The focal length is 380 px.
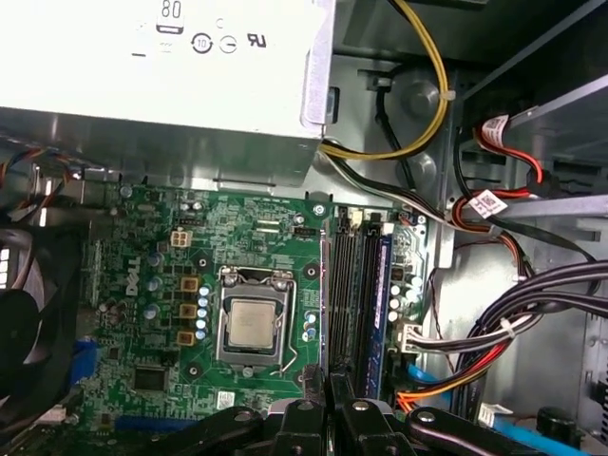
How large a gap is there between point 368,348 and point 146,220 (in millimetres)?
174

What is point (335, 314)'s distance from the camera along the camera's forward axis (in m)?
0.260

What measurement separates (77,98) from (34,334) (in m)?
0.118

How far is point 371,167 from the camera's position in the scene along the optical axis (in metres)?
0.275

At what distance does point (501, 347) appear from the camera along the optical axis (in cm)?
21.5

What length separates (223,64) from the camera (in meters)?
0.118

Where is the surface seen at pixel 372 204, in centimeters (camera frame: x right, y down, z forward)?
(5.1, -2.1, 27.4)

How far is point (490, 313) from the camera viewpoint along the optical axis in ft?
0.736

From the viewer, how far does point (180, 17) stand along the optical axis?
118mm

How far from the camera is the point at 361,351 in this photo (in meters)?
0.259

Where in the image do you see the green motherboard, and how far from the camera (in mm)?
[190,237], 258 mm

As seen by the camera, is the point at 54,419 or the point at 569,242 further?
the point at 54,419

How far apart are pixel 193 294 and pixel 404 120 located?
0.197 meters

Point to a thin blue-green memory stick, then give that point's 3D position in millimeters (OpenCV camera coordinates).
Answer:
(384,305), at (53, 47, 245)

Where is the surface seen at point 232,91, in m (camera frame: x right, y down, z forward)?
(-0.022, -0.045, 0.119)

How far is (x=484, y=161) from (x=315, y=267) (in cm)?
14.6

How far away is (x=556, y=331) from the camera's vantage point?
0.291 meters

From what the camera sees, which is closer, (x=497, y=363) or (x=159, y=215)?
(x=159, y=215)

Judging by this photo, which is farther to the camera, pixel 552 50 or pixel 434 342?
pixel 434 342
